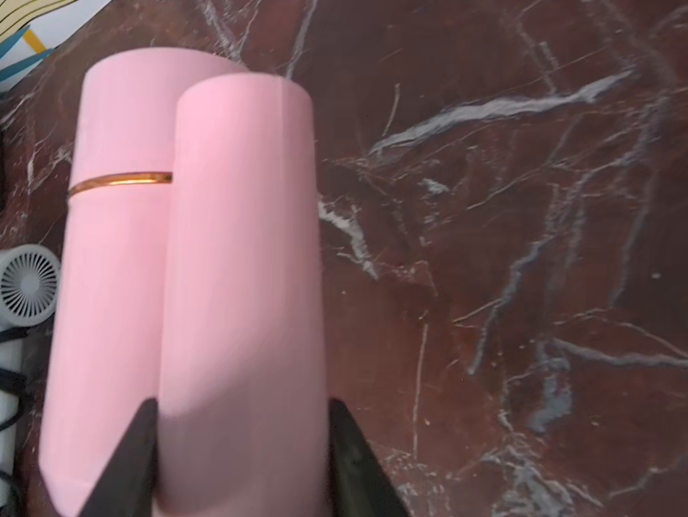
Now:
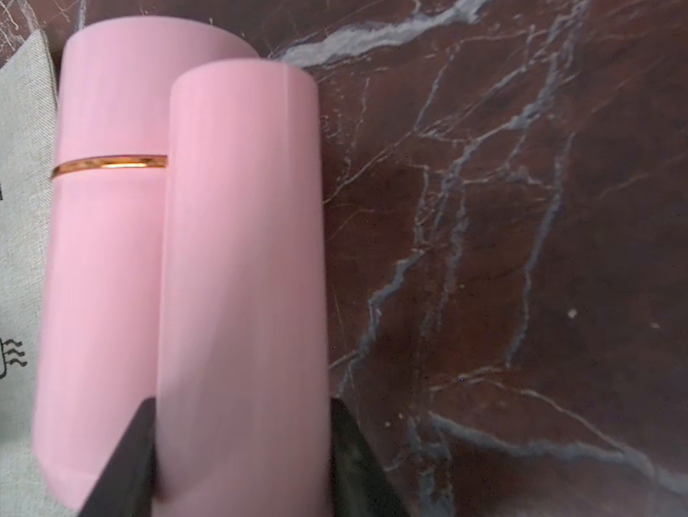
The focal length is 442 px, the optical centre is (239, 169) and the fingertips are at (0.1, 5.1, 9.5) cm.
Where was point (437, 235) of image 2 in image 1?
[562, 227]
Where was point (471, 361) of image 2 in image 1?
[585, 305]
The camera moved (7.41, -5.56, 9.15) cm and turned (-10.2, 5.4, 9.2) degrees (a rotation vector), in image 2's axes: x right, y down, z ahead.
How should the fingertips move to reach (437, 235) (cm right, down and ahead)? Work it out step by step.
Same point in image 1: (562, 227)
Lens distortion: small
Corrected for the turn = (562, 227) rotated by (10.2, -5.4, -9.2) degrees = (501, 101)
Disparity in y = 101 - 235 = -134 px
Pixels from centre = 101 - 169 = -68 px
Depth = (focal length * move down - pixels from centre * move ahead) / disparity = (442 * (-5.56) - (-68) * 9.15) / (-134) = (-2457.52 - (-622.2)) / (-134) = -1835.32 / (-134) = 13.7 cm
Right of the camera ≈ 6.1 cm
Down from the camera ≈ 1.9 cm
Offset = (right, down, depth) - fingertips = (6.1, 1.9, 13.7) - (0.1, 5.1, 9.5) = (6.0, -3.2, 4.2) cm
If I closed now, would that point be between the fingertips? no
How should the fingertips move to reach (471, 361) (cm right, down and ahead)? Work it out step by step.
Same point in image 1: (585, 305)
Lens distortion: small
Corrected for the turn = (585, 305) rotated by (10.2, -5.4, -9.2) degrees = (524, 169)
Disparity in y = 169 - 361 = -192 px
Pixels from centre = 169 - 169 = 0 px
Depth = (focal length * move down - pixels from centre * move ahead) / disparity = (442 * (-5.56) - 0 * 9.15) / (-192) = (-2457.52 - 0) / (-192) = -2457.52 / (-192) = 12.8 cm
Right of the camera ≈ 6.7 cm
Down from the camera ≈ 5.2 cm
Offset = (right, down, depth) - fingertips = (6.7, 5.2, 12.8) - (0.1, 5.1, 9.5) = (6.6, 0.1, 3.3) cm
If I closed now, would that point be between the fingertips? no
